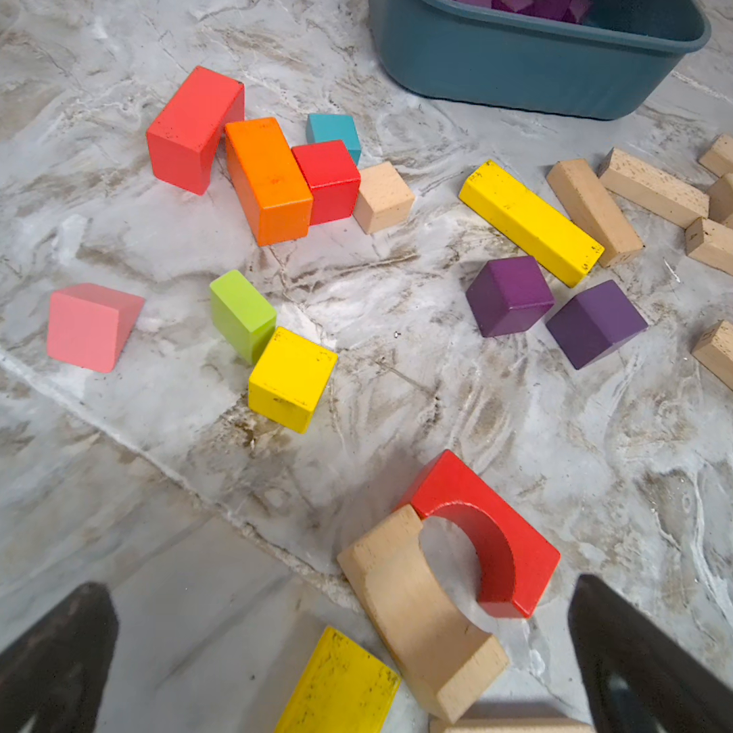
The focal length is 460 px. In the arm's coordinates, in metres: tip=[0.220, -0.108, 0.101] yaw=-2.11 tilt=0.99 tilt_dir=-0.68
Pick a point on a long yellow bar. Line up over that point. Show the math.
Long yellow bar: at (529, 222)
Where the gripper would land: (293, 608)
Error right in the image: about 0.133 m
Error up in the image: about 0.193 m
Image right, in the arm's axes = (cos(yaw), sin(yaw)) = (cos(-2.11), sin(-2.11)) = (-0.513, -0.858)
Image up, in the arm's axes = (-sin(yaw), cos(yaw)) = (0.858, -0.513)
Move = error right * image right + error up * image up = 0.133 * (-0.513, -0.858) + 0.193 * (0.858, -0.513) = (0.097, -0.213) m
New position = tip + move = (0.220, -0.108) + (0.097, -0.213) = (0.317, -0.321) m
Length of the move = sqrt(0.097^2 + (-0.213)^2) = 0.234 m
Already lined up (within 0.02 m)? 0.234 >= 0.02, so no
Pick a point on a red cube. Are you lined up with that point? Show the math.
Red cube: at (327, 179)
Where the gripper would land: (293, 608)
Error right in the image: about 0.007 m
Error up in the image: about 0.186 m
Image right, in the arm's axes = (cos(yaw), sin(yaw)) = (cos(-2.11), sin(-2.11)) = (-0.513, -0.858)
Image up, in the arm's axes = (-sin(yaw), cos(yaw)) = (0.858, -0.513)
Move = error right * image right + error up * image up = 0.007 * (-0.513, -0.858) + 0.186 * (0.858, -0.513) = (0.156, -0.101) m
New position = tip + move = (0.220, -0.108) + (0.156, -0.101) = (0.376, -0.209) m
Length of the move = sqrt(0.156^2 + (-0.101)^2) = 0.186 m
Lined up (within 0.02 m)? 0.186 >= 0.02, so no
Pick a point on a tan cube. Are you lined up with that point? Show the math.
Tan cube: at (383, 196)
Where the gripper would land: (293, 608)
Error right in the image: about 0.039 m
Error up in the image: about 0.190 m
Image right, in the arm's axes = (cos(yaw), sin(yaw)) = (cos(-2.11), sin(-2.11)) = (-0.513, -0.858)
Image up, in the arm's axes = (-sin(yaw), cos(yaw)) = (0.858, -0.513)
Move = error right * image right + error up * image up = 0.039 * (-0.513, -0.858) + 0.190 * (0.858, -0.513) = (0.143, -0.131) m
New position = tip + move = (0.220, -0.108) + (0.143, -0.131) = (0.363, -0.239) m
Length of the move = sqrt(0.143^2 + (-0.131)^2) = 0.194 m
Lined up (within 0.02 m)? 0.194 >= 0.02, so no
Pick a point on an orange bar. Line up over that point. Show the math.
Orange bar: at (268, 179)
Where the gripper would land: (293, 608)
Error right in the image: about -0.024 m
Error up in the image: about 0.179 m
Image right, in the arm's axes = (cos(yaw), sin(yaw)) = (cos(-2.11), sin(-2.11)) = (-0.513, -0.858)
Image up, in the arm's axes = (-sin(yaw), cos(yaw)) = (0.858, -0.513)
Move = error right * image right + error up * image up = -0.024 * (-0.513, -0.858) + 0.179 * (0.858, -0.513) = (0.166, -0.071) m
New position = tip + move = (0.220, -0.108) + (0.166, -0.071) = (0.386, -0.179) m
Length of the move = sqrt(0.166^2 + (-0.071)^2) = 0.181 m
Already lined up (within 0.02 m)? 0.181 >= 0.02, so no
